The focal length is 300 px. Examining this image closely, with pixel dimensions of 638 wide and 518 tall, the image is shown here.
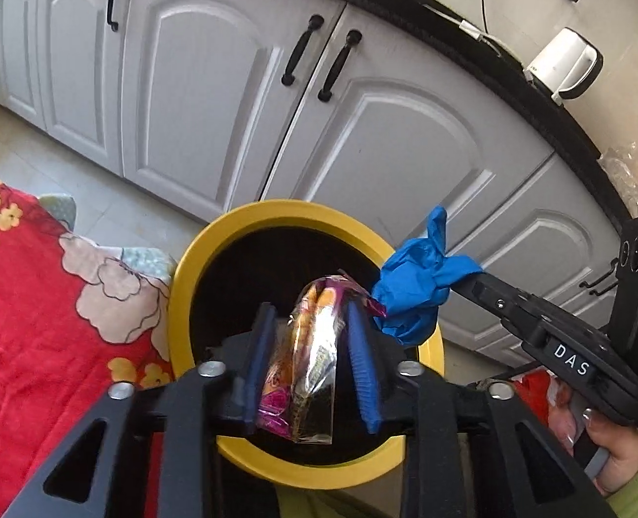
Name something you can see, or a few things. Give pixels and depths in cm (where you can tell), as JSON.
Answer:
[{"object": "glove", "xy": [413, 282], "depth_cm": 16.9}, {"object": "white kettle", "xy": [566, 60]}, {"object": "crumpled snack wrapper", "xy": [309, 361], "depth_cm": 10.6}, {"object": "yellow-rimmed bin", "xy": [191, 282], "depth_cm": 21.4}, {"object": "red floral cloth", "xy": [14, 311]}]

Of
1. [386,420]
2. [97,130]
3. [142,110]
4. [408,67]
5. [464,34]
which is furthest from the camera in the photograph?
[97,130]

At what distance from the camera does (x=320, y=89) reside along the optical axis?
41.3 centimetres

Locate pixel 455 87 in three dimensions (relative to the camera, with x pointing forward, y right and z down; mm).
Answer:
(351, 197, -240)

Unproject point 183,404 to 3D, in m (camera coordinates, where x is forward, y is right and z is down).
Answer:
(0.063, -0.033, 0.037)

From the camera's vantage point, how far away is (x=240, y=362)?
0.084 metres

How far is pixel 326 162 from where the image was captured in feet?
1.692

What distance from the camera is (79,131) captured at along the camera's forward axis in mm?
597

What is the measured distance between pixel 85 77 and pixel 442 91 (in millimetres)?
760

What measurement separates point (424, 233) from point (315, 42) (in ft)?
1.319

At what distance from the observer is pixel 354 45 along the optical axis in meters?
0.341

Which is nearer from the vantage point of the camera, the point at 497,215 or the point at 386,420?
the point at 386,420

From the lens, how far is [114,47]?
395 millimetres

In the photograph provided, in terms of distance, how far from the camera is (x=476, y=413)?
2.53 inches

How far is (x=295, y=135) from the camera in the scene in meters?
0.490

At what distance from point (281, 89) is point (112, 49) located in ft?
1.301

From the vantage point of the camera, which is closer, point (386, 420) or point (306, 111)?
point (386, 420)

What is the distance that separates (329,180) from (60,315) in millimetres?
486
